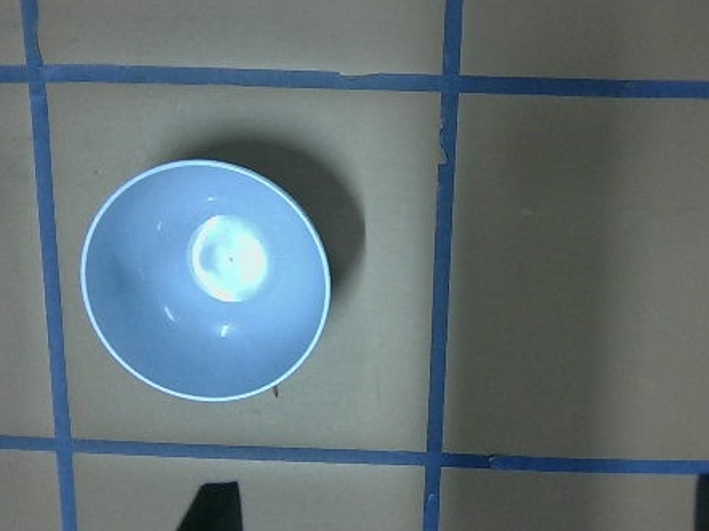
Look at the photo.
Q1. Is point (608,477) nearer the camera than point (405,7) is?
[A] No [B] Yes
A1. A

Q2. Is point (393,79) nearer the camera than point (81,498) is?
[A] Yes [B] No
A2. A

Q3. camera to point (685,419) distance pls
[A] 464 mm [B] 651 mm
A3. A

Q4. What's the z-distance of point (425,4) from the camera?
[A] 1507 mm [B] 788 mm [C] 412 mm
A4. C

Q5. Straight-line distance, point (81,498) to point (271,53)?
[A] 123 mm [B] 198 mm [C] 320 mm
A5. C

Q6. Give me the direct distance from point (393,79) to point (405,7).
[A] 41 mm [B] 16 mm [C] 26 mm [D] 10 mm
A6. A

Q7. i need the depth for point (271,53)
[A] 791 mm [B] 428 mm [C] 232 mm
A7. B

